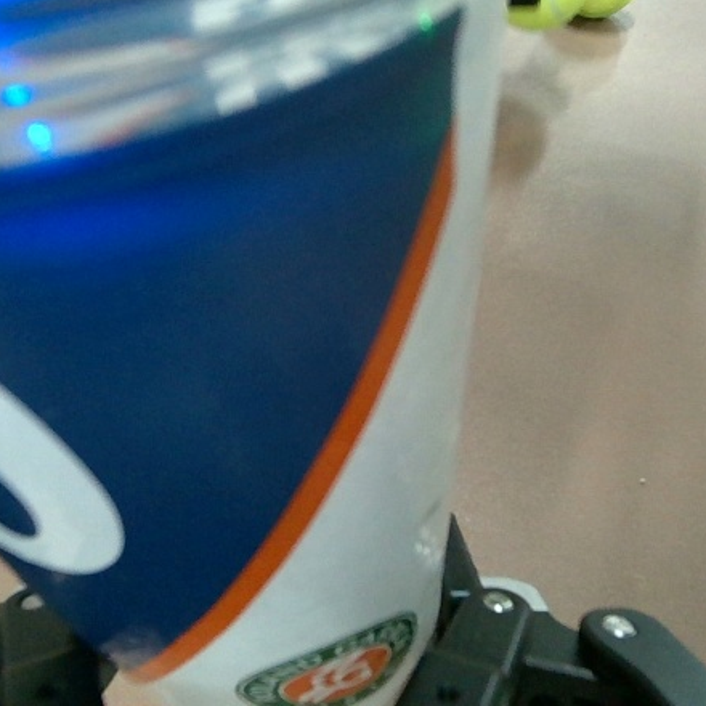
[request] how much to move the arm left or right and up or down so it lines up with the can
Give it in centimetres. Format: JSON Use signs: + is right and up.
[reply] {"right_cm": -0.3, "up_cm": 8.3}
[request] Could you estimate how far the can is from the camera (centimetres)? Format: JSON
[reply] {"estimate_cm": 4.6}
